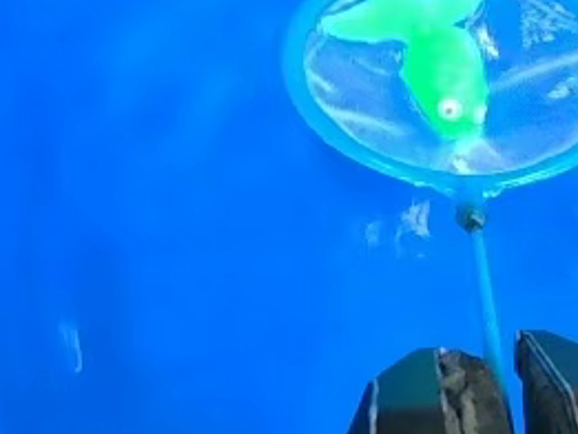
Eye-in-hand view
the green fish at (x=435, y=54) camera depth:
18.4 centimeters
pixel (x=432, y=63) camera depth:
18.3 centimeters
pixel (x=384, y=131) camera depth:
17.8 centimeters
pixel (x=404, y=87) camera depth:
18.3 centimeters
